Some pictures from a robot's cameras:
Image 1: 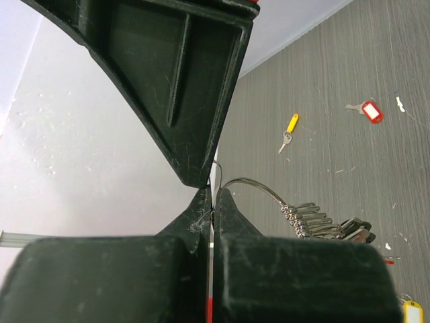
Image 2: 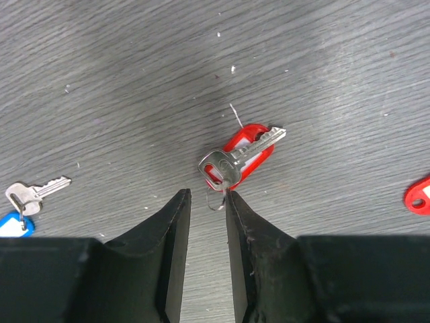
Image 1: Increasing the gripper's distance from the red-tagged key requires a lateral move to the left.
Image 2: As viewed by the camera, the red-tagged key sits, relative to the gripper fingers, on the right.
